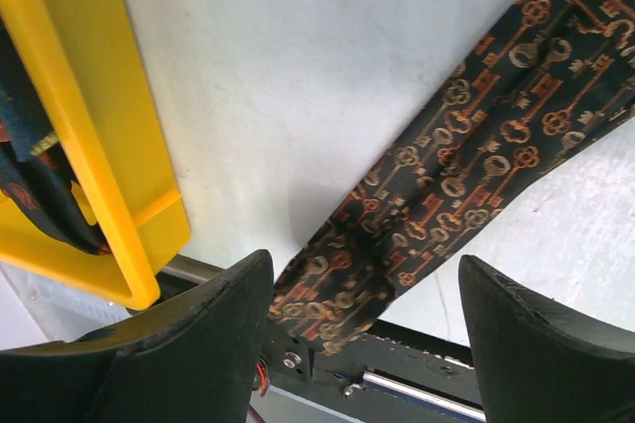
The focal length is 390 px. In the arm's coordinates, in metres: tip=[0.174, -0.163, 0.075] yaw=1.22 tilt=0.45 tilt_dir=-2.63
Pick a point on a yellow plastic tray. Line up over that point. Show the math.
Yellow plastic tray: at (70, 32)
Where the gripper would land: (405, 185)
Gap right in the picture ≈ -0.147 m
Gap up in the picture ≈ 0.070 m
Picture right, in the arm's axes = (cos(yaw), sin(yaw)) = (cos(1.22), sin(1.22)) = (0.344, 0.939)
Picture up, in the arm's axes = (-sin(yaw), cos(yaw)) = (-0.939, 0.344)
Move = gap right × picture right + gap up × picture up = -0.147 × (0.344, 0.939) + 0.070 × (-0.939, 0.344) = (-0.116, -0.114) m
New position = tip + move = (0.174, -0.163) + (-0.116, -0.114) = (0.058, -0.277) m
Distance to move = √((-0.116)² + (-0.114)²) = 0.163 m
Lined up already (within 0.02 m)? 0.163 ≥ 0.02, so no
